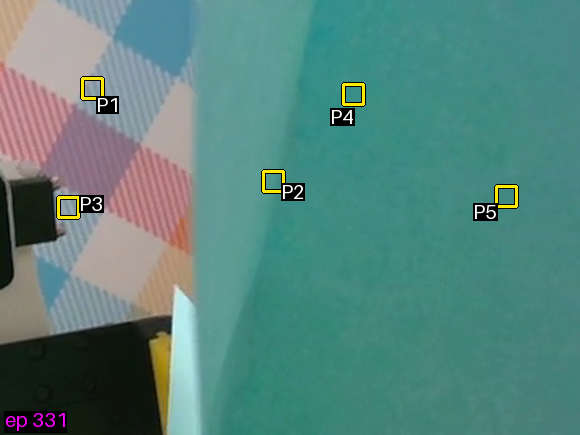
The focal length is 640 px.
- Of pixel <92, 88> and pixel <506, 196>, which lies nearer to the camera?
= pixel <506, 196>
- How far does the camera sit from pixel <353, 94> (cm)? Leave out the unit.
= 17.7
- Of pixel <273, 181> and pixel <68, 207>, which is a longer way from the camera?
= pixel <68, 207>
